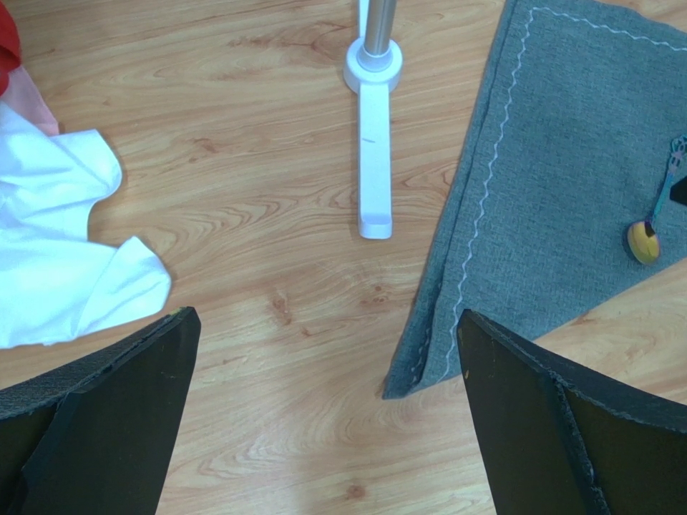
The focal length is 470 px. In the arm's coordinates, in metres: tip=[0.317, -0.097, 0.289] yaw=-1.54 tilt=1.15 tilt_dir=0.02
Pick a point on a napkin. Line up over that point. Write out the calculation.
Napkin: at (575, 162)
Where the gripper would land: (322, 368)
Offset right in the image: about 0.255 m
Offset up in the image: about 0.206 m
Image right, in the arm's axes = (cos(yaw), sin(yaw)) = (cos(-1.54), sin(-1.54)) = (0.031, -1.000)
Image up, in the arm's axes = (-sin(yaw), cos(yaw)) = (1.000, 0.031)
Move = offset right * image right + offset up * image up = 0.255 * (0.031, -1.000) + 0.206 * (1.000, 0.031) = (0.214, -0.249) m
Target = tip + move = (0.317, -0.097) + (0.214, -0.249) = (0.531, -0.346) m
Distance to move = sqrt(0.214^2 + (-0.249)^2) = 0.328 m
Lined up before moving (within 0.02 m)? 0.328 >= 0.02, so no
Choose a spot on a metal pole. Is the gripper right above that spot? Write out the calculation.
Metal pole: at (373, 139)
Where the gripper would land: (322, 368)
Offset right in the image: about 0.047 m
Offset up in the image: about 0.215 m
Image right, in the arm's axes = (cos(yaw), sin(yaw)) = (cos(-1.54), sin(-1.54)) = (0.031, -1.000)
Image up, in the arm's axes = (-sin(yaw), cos(yaw)) = (1.000, 0.031)
Move = offset right * image right + offset up * image up = 0.047 * (0.031, -1.000) + 0.215 * (1.000, 0.031) = (0.216, -0.040) m
Target = tip + move = (0.317, -0.097) + (0.216, -0.040) = (0.533, -0.137) m
Distance to move = sqrt(0.216^2 + (-0.040)^2) = 0.220 m
Lined up (within 0.02 m)? 0.220 >= 0.02, so no
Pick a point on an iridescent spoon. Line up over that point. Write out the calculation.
Iridescent spoon: at (643, 242)
Where the gripper would land: (322, 368)
Offset right in the image: about 0.302 m
Offset up in the image: about 0.117 m
Image right, in the arm's axes = (cos(yaw), sin(yaw)) = (cos(-1.54), sin(-1.54)) = (0.031, -1.000)
Image up, in the arm's axes = (-sin(yaw), cos(yaw)) = (1.000, 0.031)
Move = offset right * image right + offset up * image up = 0.302 * (0.031, -1.000) + 0.117 * (1.000, 0.031) = (0.126, -0.298) m
Target = tip + move = (0.317, -0.097) + (0.126, -0.298) = (0.443, -0.395) m
Distance to move = sqrt(0.126^2 + (-0.298)^2) = 0.324 m
Lined up before moving (within 0.02 m)? 0.324 >= 0.02, so no
